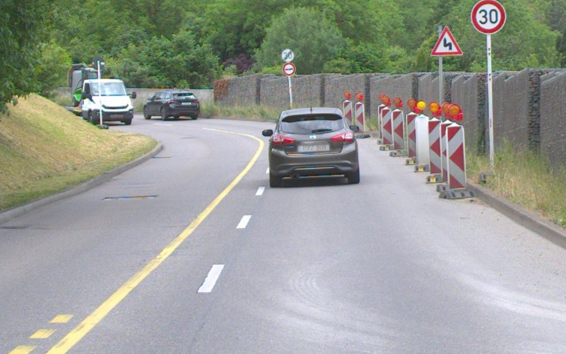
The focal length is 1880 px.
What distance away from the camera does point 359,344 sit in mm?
12822

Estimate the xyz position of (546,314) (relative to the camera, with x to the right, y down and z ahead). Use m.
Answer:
(2.02, 1.04, 14.42)

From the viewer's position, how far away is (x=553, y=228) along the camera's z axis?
22.9 metres

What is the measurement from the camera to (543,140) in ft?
108

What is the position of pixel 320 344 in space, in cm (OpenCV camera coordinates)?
(26, 113, 1276)

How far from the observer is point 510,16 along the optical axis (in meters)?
32.0

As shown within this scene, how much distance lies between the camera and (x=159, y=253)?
70.8 ft

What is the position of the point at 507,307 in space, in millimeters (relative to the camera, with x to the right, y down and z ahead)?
(1777, 1027, 14904)

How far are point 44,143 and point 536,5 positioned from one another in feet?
63.5

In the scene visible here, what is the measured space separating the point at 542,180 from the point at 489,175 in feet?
24.3

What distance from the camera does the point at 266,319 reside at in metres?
14.4

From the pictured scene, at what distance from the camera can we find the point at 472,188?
101ft

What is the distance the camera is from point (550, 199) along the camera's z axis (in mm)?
25058

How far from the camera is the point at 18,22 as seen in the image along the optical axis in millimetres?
30458
